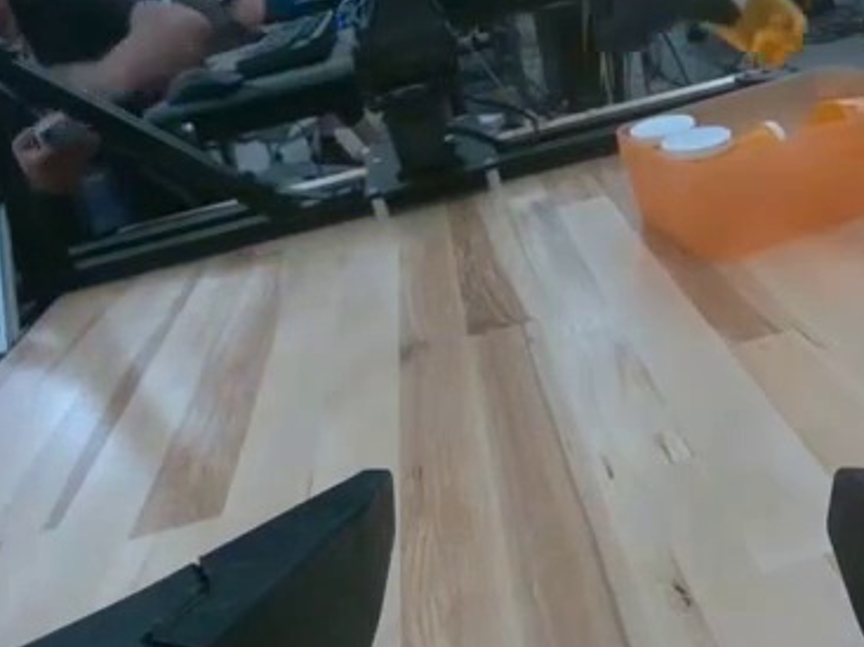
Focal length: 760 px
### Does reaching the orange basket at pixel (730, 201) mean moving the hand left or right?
right

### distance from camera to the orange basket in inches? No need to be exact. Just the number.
19

